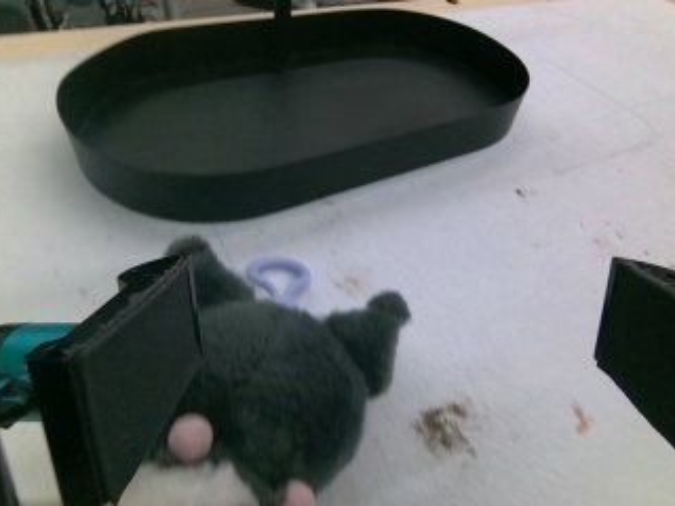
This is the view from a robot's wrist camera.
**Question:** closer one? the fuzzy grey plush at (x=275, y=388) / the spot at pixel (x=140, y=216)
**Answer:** I'd say the fuzzy grey plush at (x=275, y=388).

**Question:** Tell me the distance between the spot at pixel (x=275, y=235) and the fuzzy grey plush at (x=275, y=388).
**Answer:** It comes to 11.9 cm.

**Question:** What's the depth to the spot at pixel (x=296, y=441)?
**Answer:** It's 11.5 cm away.

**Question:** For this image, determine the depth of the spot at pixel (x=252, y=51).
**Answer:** The camera is 32.9 cm from the spot at pixel (x=252, y=51).

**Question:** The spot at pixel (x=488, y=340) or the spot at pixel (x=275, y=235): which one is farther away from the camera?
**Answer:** The spot at pixel (x=275, y=235) is further away.

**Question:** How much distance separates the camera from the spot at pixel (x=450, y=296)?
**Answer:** It's 21.2 cm away.

